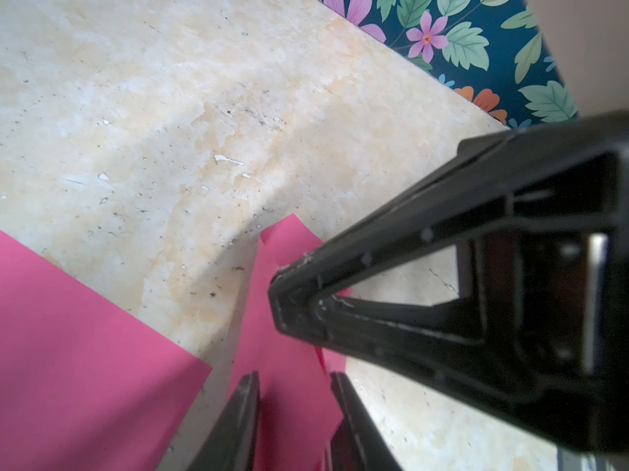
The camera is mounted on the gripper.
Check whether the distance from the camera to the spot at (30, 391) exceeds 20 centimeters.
no

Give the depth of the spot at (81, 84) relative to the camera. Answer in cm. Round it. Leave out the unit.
17

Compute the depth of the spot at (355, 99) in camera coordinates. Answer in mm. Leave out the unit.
286

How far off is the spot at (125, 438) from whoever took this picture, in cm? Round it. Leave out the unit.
10

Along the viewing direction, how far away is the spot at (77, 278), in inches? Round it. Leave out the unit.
5

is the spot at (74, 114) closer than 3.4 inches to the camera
no

